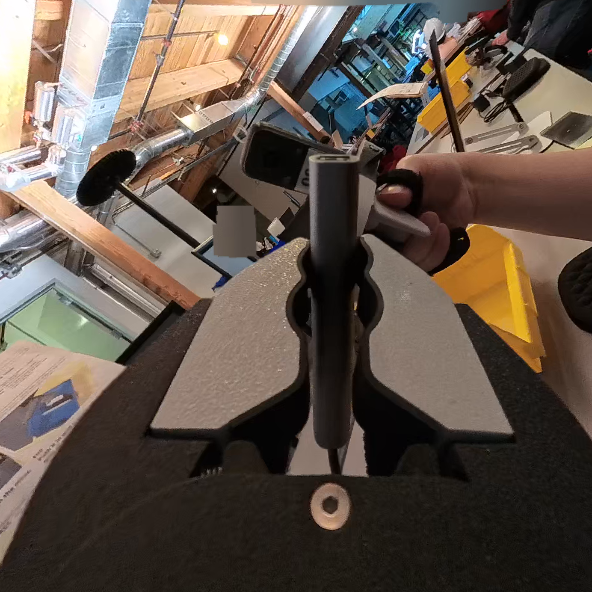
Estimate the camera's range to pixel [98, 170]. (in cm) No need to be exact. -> 188 cm
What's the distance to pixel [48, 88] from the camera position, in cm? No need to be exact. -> 254 cm
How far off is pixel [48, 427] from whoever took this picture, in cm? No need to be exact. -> 50 cm
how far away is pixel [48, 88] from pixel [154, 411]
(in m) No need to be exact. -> 3.36 m
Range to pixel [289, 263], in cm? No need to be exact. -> 11 cm
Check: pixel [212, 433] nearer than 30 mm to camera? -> no
